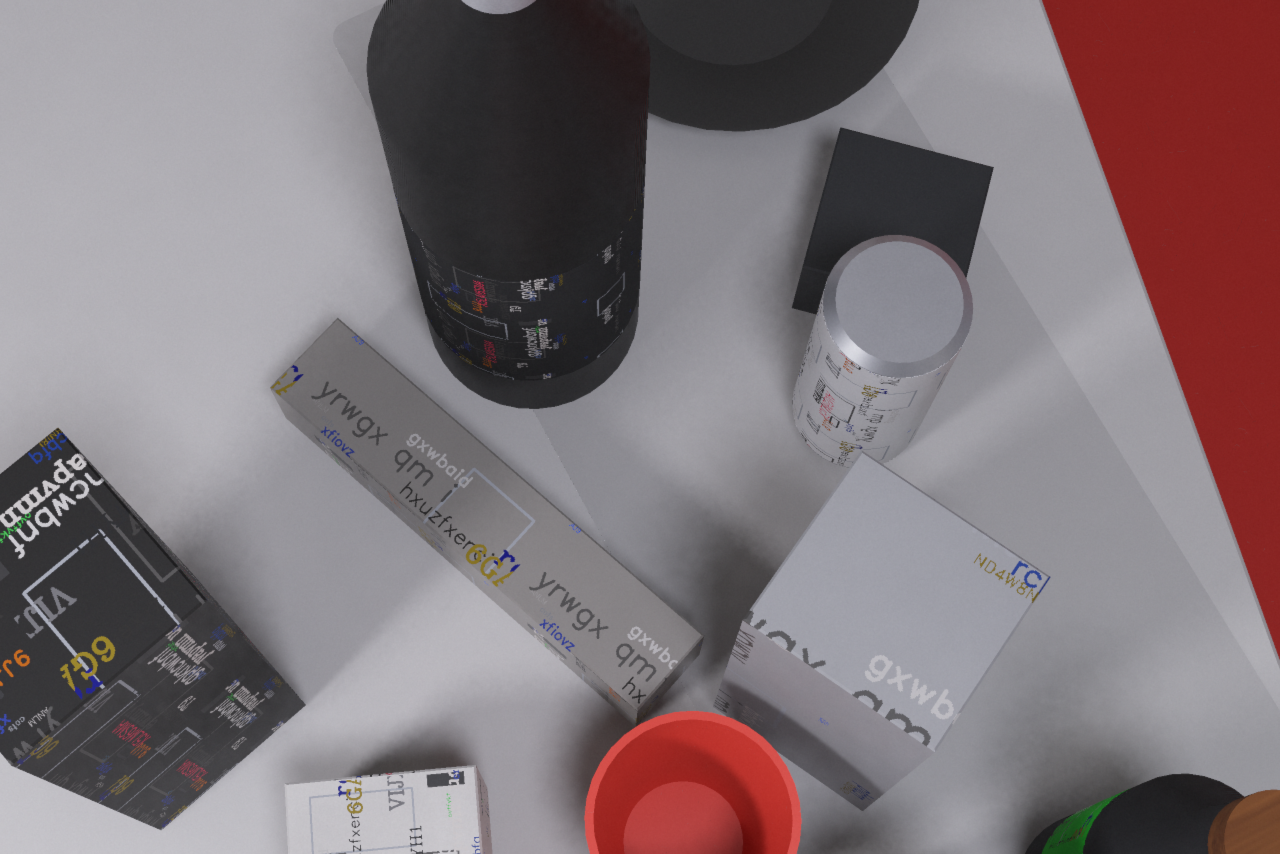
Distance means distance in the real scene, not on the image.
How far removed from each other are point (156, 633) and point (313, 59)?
36.0cm

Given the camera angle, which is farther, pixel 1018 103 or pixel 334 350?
pixel 1018 103

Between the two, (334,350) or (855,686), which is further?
(334,350)

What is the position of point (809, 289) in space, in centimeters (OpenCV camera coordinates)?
(6.8, -5.6, 85.2)

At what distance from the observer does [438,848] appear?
0.740 m

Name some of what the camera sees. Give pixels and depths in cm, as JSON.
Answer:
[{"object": "box", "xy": [117, 649], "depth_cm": 61.8}]

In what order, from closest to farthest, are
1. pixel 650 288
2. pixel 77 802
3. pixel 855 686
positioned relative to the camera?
1. pixel 855 686
2. pixel 77 802
3. pixel 650 288

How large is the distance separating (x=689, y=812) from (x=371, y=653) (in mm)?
140

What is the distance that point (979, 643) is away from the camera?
650mm

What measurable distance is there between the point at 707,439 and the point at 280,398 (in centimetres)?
17.3

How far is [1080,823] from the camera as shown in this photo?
733mm

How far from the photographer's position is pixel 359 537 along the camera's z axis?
85.0 cm

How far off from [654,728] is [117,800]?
7.39 inches

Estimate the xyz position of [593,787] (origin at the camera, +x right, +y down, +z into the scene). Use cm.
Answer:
(-1.6, 12.4, 72.7)

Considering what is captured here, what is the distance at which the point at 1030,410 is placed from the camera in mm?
868

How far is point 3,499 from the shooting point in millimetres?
630

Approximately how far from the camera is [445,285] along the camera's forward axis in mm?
745

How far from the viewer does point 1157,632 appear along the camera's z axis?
844mm
